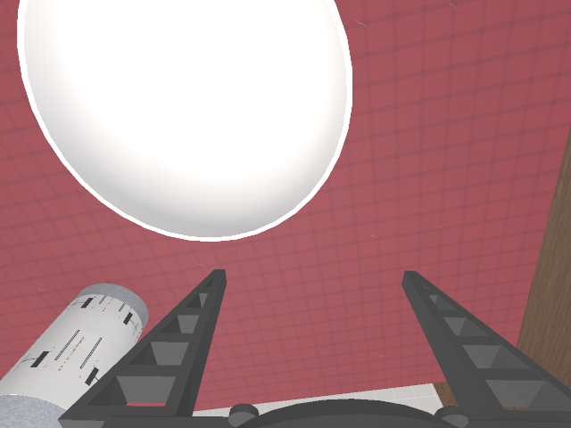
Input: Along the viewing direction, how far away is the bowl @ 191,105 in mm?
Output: 197
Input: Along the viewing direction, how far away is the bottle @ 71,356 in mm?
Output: 208
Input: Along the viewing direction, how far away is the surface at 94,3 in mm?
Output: 155
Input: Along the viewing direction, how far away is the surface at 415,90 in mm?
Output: 197
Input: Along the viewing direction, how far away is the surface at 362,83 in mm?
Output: 195
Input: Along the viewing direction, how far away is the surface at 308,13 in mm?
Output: 151
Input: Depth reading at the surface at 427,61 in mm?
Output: 189
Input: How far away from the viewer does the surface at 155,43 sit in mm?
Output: 180
